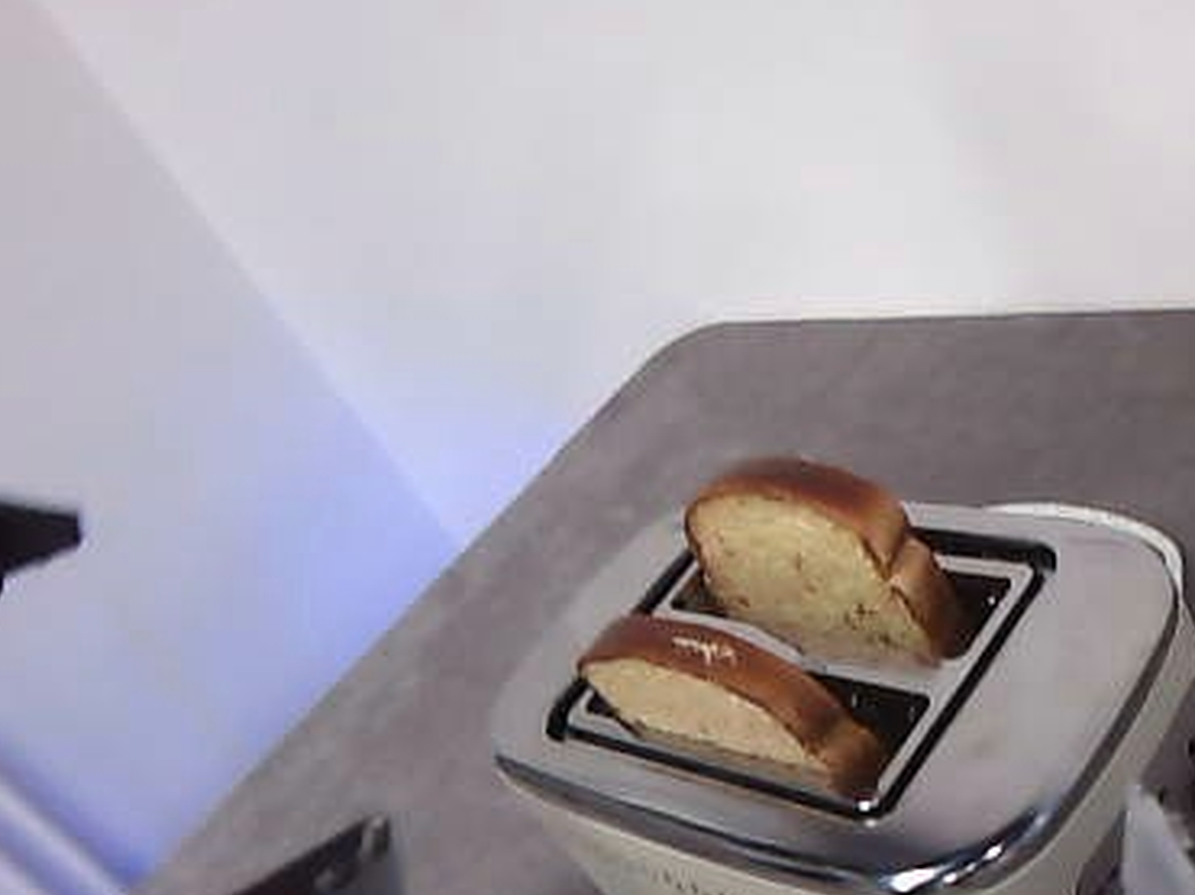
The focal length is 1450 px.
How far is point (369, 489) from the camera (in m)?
1.66
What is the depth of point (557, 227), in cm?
121.7
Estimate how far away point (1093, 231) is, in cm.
90.1
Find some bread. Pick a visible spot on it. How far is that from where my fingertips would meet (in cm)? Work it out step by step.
Where the fingertips would meet: at (773, 855), depth: about 13.4 cm
Bread: at (696, 689), depth: about 45.4 cm
Ahead = object depth - fingertip depth = 45.4 - 13.4 = 32.0 cm
Right of the fingertips: about -2.5 cm
Down from the fingertips: about 1.0 cm
Total distance = sqrt(ahead^2 + right^2 + down^2) = sqrt(32.0^2 + (-2.5)^2 + 1.0^2) = 32.1 cm
